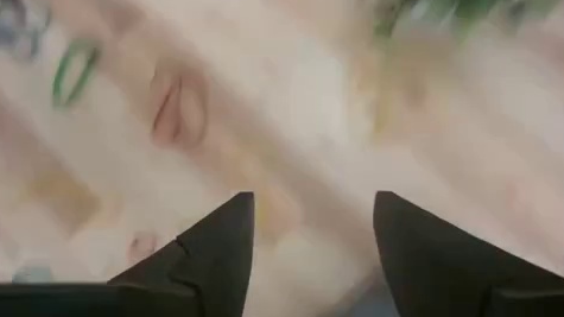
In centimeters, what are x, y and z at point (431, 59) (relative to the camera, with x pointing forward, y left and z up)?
(36.7, -14.4, 9.5)

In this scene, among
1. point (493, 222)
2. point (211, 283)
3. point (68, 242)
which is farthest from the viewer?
point (68, 242)

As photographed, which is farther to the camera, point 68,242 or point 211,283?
point 68,242

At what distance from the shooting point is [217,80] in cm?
38.2

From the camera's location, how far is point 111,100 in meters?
0.388

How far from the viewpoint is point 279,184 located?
36.6 centimetres

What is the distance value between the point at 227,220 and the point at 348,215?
0.286 metres

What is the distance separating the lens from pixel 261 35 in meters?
0.384

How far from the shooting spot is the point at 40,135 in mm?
390

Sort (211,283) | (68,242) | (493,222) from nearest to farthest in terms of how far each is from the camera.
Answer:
(211,283)
(493,222)
(68,242)

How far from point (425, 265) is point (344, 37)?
33.2cm

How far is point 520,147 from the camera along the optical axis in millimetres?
353

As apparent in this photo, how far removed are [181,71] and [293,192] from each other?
16.7cm

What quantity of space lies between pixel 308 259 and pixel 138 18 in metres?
0.299

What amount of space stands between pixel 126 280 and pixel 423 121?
343 mm

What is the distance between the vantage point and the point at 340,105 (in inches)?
14.56

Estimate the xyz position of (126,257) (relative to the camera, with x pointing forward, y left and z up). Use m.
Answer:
(0.370, 0.148, -0.093)

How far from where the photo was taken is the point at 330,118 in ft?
1.211

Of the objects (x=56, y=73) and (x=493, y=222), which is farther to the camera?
(x=56, y=73)

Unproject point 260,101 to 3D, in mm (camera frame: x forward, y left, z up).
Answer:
(376, 21, 56)

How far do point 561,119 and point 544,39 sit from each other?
78 mm

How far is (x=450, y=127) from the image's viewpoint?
35.9 cm

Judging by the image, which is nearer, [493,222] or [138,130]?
[493,222]
